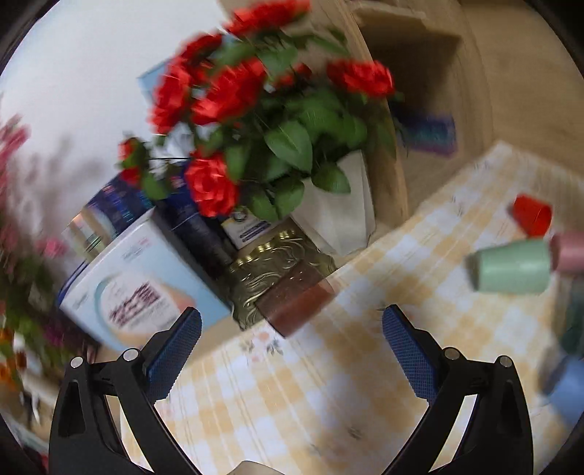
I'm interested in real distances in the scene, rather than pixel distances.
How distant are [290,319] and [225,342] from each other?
0.400ft

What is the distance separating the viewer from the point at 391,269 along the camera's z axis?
1.023 ft

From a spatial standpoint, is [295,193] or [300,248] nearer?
[295,193]

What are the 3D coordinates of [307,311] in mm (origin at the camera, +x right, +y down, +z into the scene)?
(23, 99, 309)

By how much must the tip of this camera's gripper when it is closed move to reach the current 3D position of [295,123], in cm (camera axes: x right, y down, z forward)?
(0.4, -13.2, 3.4)

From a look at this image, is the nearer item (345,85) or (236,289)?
(345,85)

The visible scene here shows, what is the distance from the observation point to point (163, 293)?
1.092ft

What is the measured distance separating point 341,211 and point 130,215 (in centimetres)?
38.8

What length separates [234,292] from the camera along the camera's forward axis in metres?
0.453

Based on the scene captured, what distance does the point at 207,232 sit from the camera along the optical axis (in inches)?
18.33

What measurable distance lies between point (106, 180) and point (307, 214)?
21.40 inches

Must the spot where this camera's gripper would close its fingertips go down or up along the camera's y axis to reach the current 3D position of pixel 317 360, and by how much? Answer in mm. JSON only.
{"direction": "down", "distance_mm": 112}

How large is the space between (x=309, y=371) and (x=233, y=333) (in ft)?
0.551

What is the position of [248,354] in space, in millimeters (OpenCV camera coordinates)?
(-63, 164, 295)

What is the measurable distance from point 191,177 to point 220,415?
12.17 inches

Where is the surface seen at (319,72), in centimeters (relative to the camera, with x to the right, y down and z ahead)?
(4.6, -27.8, 28.8)

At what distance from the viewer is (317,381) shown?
0.754 feet

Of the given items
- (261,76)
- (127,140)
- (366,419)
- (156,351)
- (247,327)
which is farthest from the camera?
(247,327)

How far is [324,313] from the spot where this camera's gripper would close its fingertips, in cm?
19.2

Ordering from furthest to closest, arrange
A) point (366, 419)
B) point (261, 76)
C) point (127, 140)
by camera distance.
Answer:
1. point (127, 140)
2. point (366, 419)
3. point (261, 76)

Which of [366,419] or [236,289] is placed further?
[236,289]

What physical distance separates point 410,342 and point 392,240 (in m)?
0.302

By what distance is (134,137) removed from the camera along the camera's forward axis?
235 millimetres

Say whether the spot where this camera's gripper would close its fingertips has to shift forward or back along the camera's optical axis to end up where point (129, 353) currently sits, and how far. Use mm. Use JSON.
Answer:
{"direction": "back", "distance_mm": 68}

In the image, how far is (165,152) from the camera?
440mm

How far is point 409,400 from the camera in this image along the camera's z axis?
0.547ft

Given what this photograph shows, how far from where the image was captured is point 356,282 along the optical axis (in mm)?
321
